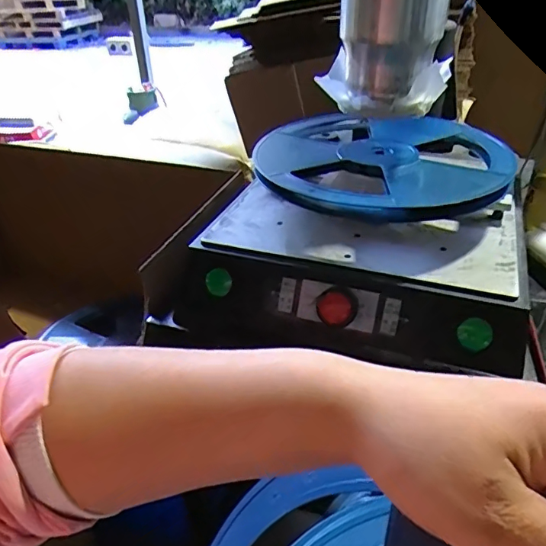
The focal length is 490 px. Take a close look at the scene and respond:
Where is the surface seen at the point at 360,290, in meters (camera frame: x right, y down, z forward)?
(0.096, 0.019, 0.545)

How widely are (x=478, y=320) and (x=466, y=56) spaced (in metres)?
1.483

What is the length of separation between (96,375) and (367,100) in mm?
459

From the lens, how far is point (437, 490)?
0.167 m

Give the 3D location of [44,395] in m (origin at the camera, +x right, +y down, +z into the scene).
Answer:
(-0.107, 0.057, 0.231)

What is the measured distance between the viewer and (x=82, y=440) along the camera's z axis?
22.8cm

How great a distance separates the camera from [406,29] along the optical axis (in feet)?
1.773

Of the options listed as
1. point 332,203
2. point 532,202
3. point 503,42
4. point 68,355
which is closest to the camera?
point 68,355

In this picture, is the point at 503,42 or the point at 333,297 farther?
the point at 503,42

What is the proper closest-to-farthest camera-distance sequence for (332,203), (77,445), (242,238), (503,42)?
(77,445)
(332,203)
(242,238)
(503,42)

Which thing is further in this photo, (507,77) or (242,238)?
(507,77)

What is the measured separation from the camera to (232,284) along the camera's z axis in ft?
1.988

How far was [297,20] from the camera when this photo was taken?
4.290ft

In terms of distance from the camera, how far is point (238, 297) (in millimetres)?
606

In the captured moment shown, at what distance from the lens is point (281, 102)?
4.958ft

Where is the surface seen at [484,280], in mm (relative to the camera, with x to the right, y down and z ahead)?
(224, 8, 523)

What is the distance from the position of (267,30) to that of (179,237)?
875 millimetres

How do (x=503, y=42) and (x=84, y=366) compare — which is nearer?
(x=84, y=366)

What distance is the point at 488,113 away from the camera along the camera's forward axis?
5.943 feet

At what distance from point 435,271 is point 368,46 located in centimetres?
26.3

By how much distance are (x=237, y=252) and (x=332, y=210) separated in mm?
125

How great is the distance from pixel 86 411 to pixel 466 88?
5.906ft

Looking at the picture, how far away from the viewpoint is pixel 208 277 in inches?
23.80
